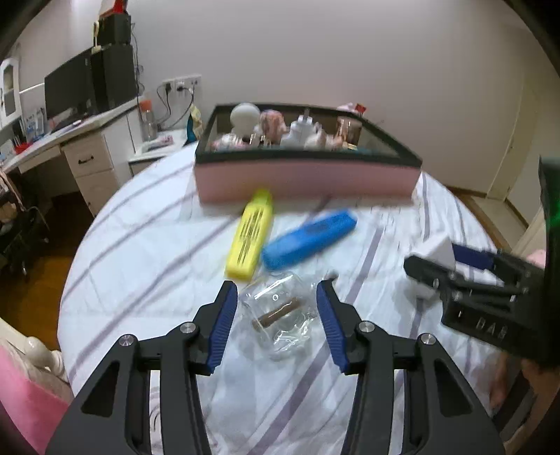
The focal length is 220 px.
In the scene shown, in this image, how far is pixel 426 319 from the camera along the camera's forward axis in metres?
0.13

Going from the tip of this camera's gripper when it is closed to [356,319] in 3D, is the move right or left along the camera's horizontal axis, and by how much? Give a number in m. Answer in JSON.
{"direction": "right", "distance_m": 0.034}

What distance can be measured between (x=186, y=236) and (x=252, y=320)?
0.325 feet

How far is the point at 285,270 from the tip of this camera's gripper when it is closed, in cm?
3.5

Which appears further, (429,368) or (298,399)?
(298,399)

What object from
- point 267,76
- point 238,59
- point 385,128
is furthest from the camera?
point 385,128

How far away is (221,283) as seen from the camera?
0.15 m

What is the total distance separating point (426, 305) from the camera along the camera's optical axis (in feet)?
0.46

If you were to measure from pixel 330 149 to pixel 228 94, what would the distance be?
1190mm

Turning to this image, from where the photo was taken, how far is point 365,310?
14.1 cm

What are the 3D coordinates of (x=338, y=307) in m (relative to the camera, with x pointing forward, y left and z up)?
(0.089, -0.028, -0.034)

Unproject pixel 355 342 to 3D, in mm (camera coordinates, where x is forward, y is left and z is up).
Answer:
(70, -31, -43)

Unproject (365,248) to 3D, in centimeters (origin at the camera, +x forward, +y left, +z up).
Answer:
(18.6, -8.3, -1.7)

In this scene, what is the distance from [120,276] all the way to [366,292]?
0.20 m

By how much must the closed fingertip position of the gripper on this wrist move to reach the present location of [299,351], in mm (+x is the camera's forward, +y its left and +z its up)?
(-12, -15, -40)

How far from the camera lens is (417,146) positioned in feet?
4.69

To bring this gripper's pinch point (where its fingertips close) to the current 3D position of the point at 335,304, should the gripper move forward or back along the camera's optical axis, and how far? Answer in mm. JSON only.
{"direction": "back", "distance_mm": 39}

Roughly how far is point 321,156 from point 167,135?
122.5 cm

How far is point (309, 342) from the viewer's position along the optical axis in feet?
0.40

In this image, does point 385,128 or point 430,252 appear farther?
point 385,128

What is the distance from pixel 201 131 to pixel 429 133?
1770mm

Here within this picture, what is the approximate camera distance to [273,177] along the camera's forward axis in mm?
213

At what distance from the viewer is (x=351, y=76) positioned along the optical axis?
1.05 m

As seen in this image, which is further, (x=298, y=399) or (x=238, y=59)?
(x=238, y=59)

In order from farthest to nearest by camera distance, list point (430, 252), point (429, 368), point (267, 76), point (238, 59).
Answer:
point (267, 76) > point (238, 59) > point (430, 252) > point (429, 368)

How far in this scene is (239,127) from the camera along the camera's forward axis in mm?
293
